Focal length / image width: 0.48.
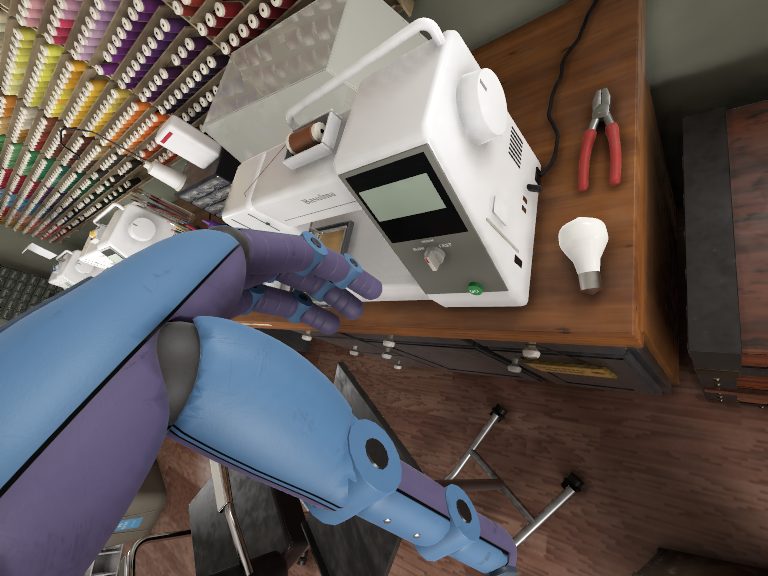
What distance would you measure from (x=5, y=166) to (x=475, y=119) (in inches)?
94.41

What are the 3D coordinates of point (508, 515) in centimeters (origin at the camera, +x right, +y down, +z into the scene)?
(40.3, 73.7, 124.1)

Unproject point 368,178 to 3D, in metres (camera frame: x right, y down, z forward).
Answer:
(-0.019, -0.132, 0.460)

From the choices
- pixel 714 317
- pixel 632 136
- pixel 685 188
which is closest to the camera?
pixel 632 136

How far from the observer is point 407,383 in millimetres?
1673

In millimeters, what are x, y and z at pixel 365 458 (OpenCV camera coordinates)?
(-5, 44, 99)

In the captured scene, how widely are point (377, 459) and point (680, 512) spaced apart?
4.220ft

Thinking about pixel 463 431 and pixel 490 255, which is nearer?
pixel 490 255

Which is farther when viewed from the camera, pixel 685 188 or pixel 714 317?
pixel 685 188

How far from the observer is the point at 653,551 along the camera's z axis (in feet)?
3.263

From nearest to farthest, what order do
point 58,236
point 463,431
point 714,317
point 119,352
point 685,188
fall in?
point 119,352 < point 714,317 < point 685,188 < point 463,431 < point 58,236

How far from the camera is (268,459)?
0.085m

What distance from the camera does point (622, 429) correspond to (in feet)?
3.692

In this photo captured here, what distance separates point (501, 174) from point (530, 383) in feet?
3.364

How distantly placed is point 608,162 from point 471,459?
1146mm

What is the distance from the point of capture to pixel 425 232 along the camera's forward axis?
494 millimetres

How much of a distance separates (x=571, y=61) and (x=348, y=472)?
79.7cm

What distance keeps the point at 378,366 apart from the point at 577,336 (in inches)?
53.39

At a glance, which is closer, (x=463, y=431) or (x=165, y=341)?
(x=165, y=341)

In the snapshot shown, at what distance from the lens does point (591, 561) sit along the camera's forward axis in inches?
42.03

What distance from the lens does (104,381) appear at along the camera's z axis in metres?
0.064

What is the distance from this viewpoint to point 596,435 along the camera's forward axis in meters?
1.161

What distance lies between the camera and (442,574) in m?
1.309
